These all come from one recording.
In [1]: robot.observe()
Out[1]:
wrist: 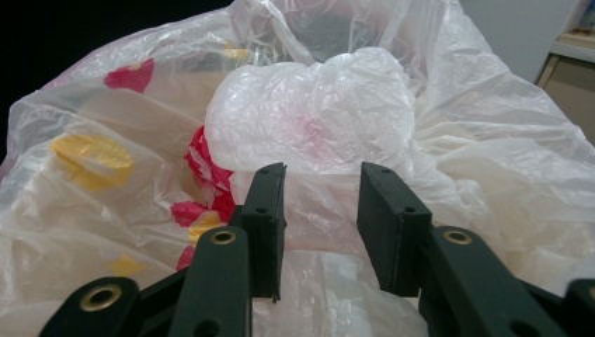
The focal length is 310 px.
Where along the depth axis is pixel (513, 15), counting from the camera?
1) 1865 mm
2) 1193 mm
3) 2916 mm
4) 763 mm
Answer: 2
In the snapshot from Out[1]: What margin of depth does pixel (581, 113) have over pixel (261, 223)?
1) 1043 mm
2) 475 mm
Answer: 1
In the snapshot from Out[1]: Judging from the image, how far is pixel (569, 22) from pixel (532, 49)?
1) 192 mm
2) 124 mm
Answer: 2
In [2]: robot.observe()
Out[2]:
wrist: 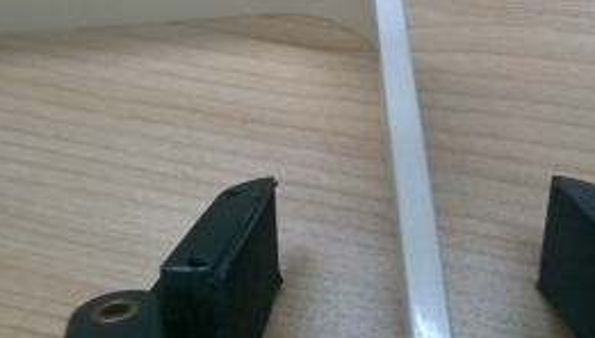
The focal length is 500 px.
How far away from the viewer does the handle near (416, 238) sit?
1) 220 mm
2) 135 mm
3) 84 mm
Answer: 3
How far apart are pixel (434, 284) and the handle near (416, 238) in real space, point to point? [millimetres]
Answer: 9 mm
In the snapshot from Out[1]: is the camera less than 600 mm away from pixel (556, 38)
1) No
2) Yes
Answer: 1
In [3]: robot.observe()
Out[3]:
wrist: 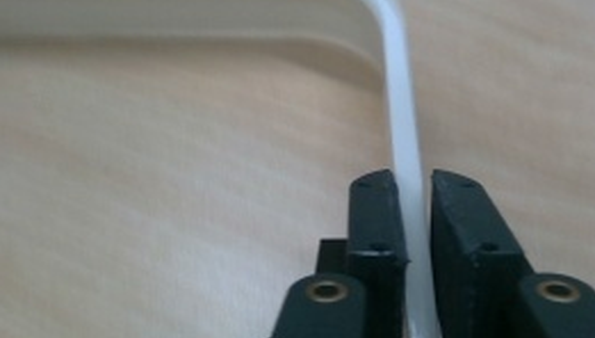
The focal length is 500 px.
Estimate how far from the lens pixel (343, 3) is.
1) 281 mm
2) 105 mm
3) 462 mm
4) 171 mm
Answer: 4
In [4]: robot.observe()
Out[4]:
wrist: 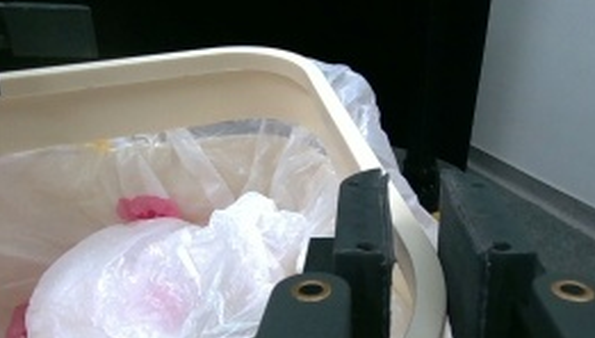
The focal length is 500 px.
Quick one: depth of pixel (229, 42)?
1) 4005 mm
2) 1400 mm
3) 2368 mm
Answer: 2
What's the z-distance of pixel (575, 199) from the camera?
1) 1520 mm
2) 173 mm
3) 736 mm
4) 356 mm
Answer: 1
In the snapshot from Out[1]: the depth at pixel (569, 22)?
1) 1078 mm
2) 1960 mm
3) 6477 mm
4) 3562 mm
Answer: 1
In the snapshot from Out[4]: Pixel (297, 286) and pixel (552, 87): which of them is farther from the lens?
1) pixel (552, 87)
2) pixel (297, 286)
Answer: 1
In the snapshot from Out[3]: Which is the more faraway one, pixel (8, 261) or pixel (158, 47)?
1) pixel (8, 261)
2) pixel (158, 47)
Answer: 2
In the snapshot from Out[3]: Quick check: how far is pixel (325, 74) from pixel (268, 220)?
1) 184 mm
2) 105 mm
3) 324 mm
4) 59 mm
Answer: 4
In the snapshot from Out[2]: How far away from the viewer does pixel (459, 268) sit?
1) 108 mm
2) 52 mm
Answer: 1
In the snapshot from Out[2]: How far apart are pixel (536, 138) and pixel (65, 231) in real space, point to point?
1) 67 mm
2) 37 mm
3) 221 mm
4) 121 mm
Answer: 4
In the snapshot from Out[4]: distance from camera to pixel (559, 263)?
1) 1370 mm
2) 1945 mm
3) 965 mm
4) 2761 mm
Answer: 1
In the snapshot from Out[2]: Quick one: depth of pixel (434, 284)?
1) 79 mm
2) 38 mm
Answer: 1
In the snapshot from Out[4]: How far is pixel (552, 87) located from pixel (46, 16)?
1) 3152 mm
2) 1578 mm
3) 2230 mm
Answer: 2
